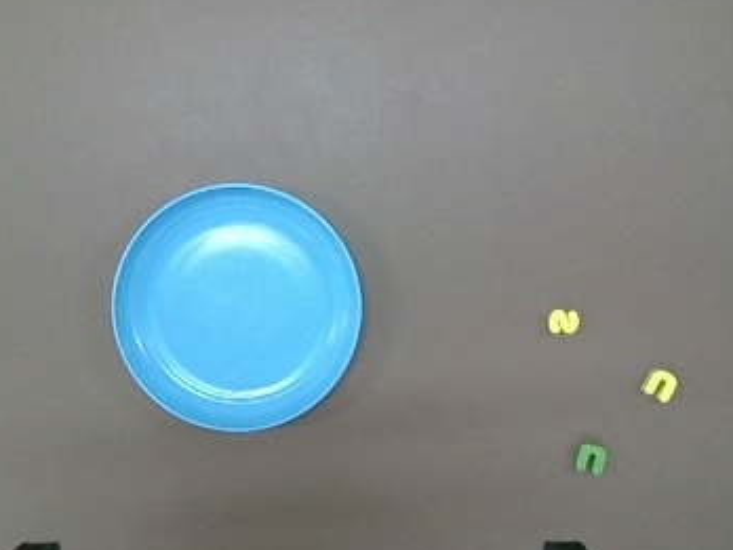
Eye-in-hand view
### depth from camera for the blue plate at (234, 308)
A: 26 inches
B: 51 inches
A

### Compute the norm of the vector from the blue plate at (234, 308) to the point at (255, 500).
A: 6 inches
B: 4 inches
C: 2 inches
A

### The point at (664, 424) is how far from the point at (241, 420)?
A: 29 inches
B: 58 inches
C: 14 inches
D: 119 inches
C

